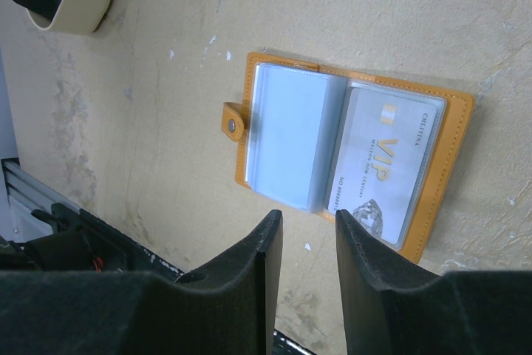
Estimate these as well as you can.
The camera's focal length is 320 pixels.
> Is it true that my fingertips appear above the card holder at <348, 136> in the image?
no
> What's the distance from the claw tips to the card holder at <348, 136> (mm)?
75 mm
